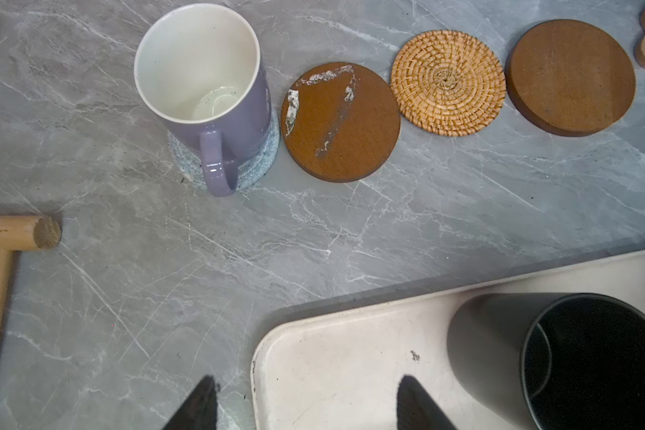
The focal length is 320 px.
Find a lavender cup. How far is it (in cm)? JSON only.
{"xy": [197, 68], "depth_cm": 26.8}
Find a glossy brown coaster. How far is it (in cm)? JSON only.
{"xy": [340, 121], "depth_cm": 29.0}
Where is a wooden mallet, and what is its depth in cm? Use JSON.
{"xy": [7, 234], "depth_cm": 26.3}
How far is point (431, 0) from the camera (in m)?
0.331
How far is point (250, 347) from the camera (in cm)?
26.0
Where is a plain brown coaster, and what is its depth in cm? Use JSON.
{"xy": [571, 75], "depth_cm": 29.1}
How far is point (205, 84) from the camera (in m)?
0.287
